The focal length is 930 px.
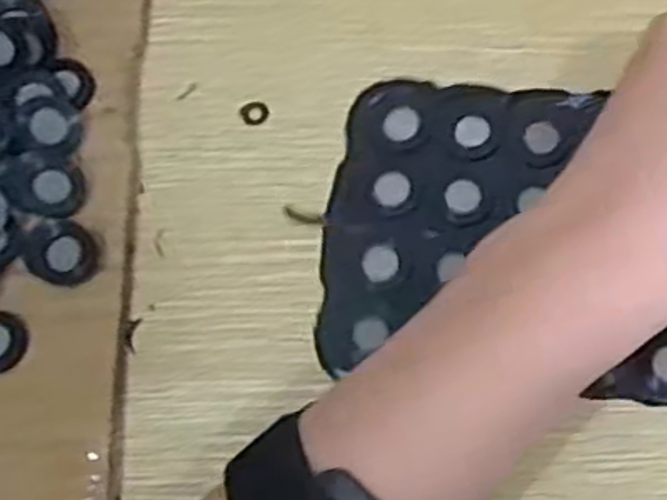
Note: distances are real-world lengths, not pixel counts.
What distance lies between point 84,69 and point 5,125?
32 mm

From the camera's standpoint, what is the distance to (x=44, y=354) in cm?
29.3

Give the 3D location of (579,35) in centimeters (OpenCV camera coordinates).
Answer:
(8.3, -7.2, 30.5)

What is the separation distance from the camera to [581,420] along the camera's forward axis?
0.859 feet

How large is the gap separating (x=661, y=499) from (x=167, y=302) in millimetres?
158

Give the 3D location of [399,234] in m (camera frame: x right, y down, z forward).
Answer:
(0.021, -0.005, 0.289)

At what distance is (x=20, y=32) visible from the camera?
31.4cm

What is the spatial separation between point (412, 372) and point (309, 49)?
5.79 inches

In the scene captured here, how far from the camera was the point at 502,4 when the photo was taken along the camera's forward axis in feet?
1.035

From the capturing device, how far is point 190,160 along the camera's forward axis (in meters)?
0.312

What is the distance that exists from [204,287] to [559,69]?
0.434ft

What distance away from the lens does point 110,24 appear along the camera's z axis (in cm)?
32.7

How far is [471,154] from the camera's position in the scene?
29.3 cm

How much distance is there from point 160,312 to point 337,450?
4.19 inches

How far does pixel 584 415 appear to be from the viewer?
26.2cm

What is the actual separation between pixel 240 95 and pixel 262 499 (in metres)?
0.148

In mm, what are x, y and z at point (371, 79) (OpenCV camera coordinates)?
(14, -55, 308)

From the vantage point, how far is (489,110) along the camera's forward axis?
29.7 centimetres
